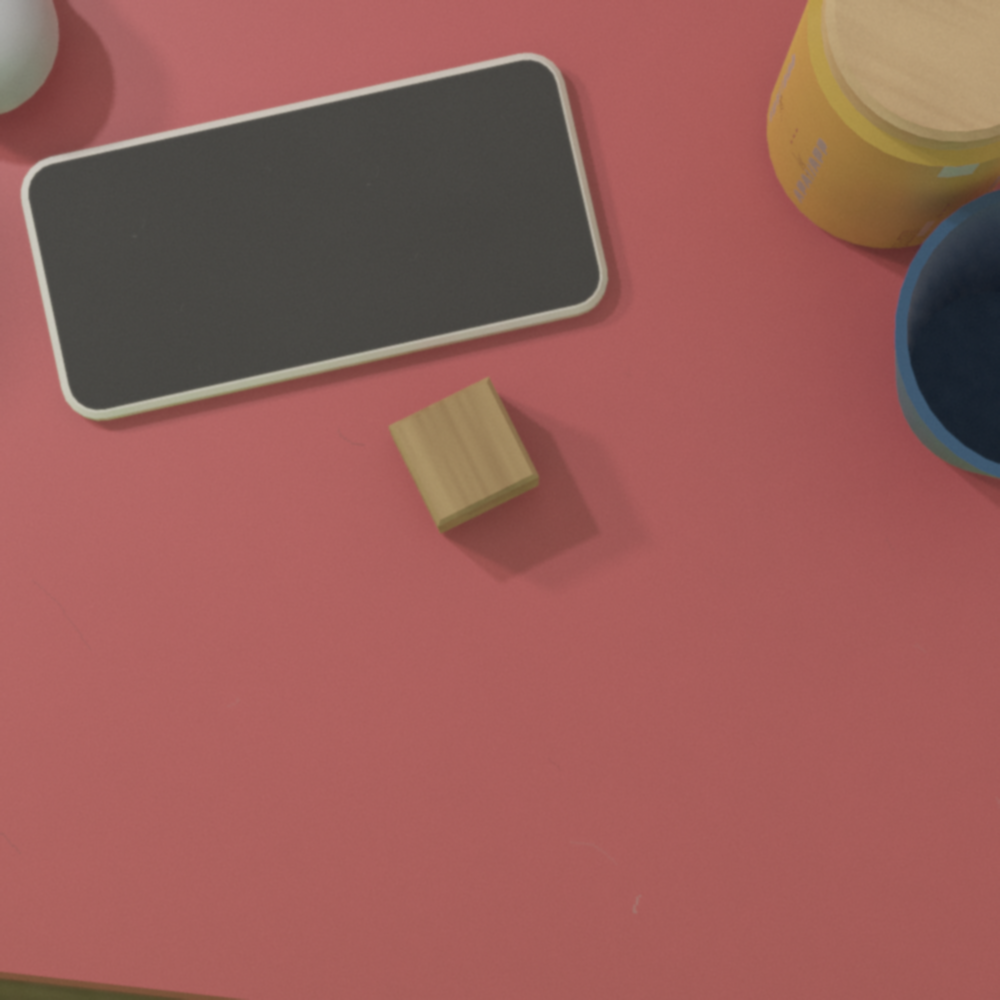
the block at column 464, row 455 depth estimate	888 mm
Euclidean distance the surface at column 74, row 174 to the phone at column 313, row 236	67 mm
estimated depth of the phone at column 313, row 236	914 mm
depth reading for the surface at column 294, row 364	912 mm
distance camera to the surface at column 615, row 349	920 mm
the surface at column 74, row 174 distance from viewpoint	916 mm
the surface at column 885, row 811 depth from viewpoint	910 mm
